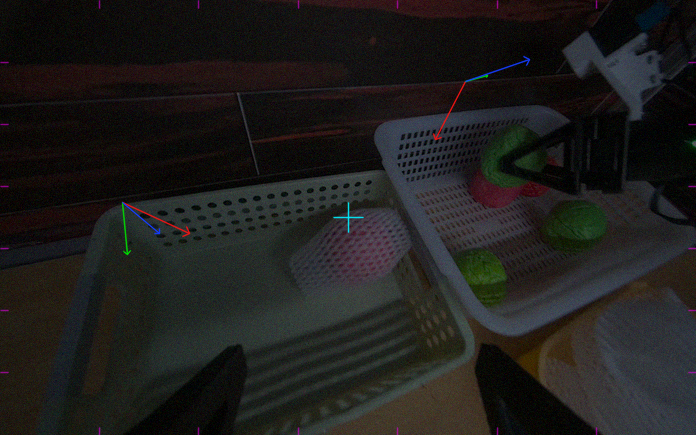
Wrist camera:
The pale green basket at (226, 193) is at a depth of 0.248 metres.
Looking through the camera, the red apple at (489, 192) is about 0.375 metres away.
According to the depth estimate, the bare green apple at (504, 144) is 0.314 metres from the camera.
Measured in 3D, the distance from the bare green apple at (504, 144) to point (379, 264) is 0.220 metres.
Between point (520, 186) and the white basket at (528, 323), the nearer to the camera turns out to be the white basket at (528, 323).
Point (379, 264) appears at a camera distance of 0.258 metres.
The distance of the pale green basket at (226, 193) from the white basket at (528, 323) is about 0.296 metres.
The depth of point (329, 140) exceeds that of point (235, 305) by 0.046 metres.
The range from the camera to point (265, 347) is 0.250 metres.
